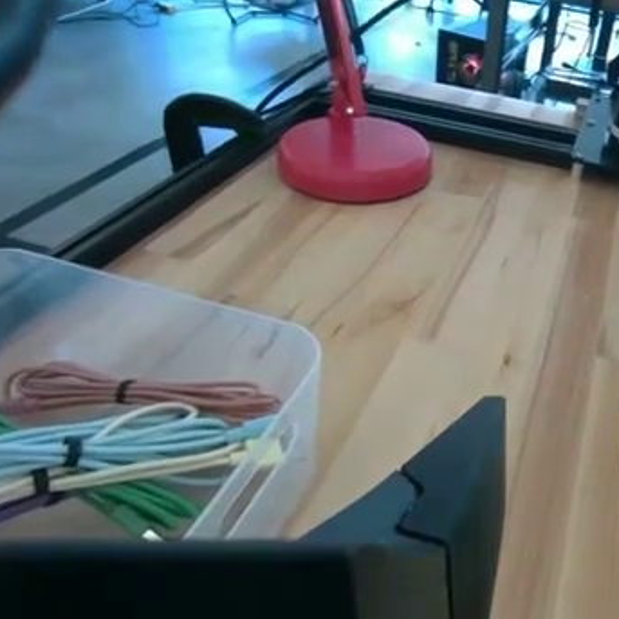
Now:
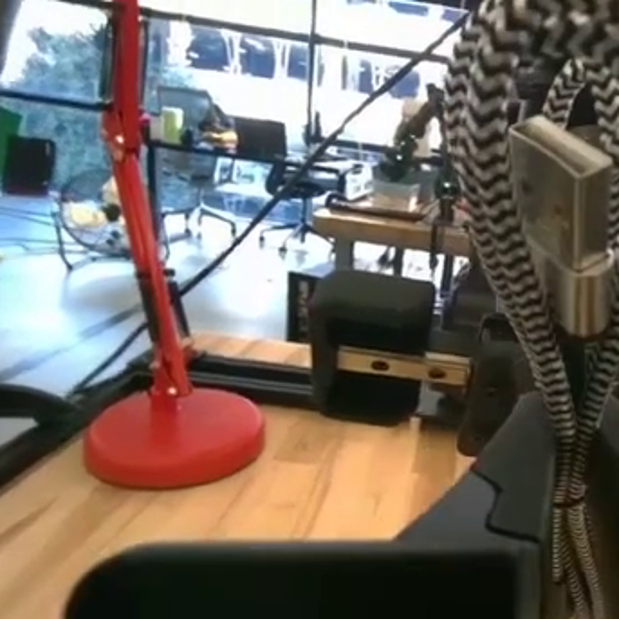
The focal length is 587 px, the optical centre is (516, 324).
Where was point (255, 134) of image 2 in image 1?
out of view
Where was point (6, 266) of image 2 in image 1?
[181, 17]
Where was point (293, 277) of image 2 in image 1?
[443, 35]
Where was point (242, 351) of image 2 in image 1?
[405, 88]
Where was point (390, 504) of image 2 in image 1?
[550, 241]
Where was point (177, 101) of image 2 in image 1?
out of view
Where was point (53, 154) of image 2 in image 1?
out of view
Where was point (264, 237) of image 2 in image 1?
out of view
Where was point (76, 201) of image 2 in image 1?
out of view
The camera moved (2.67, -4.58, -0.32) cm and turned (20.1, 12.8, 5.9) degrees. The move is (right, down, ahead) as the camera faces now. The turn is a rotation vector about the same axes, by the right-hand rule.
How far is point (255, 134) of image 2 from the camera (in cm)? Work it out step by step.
Same point in image 1: out of view, so can't triangulate
Depth ≈ 370.9 cm
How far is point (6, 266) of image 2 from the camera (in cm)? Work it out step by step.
Same point in image 1: (181, 17)
Lens distortion: too large to triangulate
Depth ≈ 340.7 cm
